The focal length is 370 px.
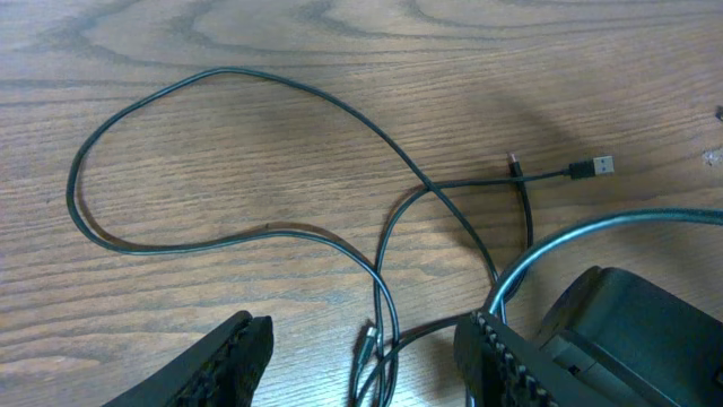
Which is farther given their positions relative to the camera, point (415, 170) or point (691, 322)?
point (415, 170)

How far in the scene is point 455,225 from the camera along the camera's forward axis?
0.307 meters

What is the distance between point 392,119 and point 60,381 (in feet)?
1.012

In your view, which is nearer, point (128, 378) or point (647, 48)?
point (128, 378)

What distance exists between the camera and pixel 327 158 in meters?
0.302

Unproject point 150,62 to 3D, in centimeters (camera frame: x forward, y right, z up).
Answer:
(29.6, -17.4, 11.5)

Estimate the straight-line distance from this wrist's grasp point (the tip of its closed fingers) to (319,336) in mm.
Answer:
194

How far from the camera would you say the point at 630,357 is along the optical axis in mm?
136

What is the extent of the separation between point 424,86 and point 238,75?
0.159m

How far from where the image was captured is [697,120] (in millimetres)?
365

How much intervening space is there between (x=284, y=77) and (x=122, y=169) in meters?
0.145

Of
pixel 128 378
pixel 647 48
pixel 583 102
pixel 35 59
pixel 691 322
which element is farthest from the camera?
pixel 647 48

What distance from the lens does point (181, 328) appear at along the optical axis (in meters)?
0.262

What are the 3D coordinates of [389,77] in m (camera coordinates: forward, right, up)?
(0.324, 0.022, 0.112)

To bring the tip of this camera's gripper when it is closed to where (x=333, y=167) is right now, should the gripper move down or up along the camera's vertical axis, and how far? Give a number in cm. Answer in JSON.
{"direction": "up", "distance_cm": 6.3}

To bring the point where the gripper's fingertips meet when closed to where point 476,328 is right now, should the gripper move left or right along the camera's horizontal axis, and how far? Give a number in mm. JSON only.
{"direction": "right", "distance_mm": 26}

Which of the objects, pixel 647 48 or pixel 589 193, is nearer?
pixel 589 193

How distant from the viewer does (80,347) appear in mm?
251

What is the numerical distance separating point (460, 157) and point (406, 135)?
0.168 feet

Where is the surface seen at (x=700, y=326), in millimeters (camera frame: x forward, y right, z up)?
(139, 128, -47)

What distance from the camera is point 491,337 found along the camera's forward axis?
0.076m

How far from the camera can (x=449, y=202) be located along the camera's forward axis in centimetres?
30.8

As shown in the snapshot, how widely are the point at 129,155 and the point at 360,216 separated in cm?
18.5

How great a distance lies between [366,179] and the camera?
0.303 metres

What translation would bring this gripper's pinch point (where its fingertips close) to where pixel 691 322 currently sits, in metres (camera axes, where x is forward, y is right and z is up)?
(0.044, 0.127, -0.012)

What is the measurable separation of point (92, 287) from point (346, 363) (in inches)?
7.51

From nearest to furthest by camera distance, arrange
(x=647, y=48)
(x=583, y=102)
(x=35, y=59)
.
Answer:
(x=35, y=59) → (x=583, y=102) → (x=647, y=48)
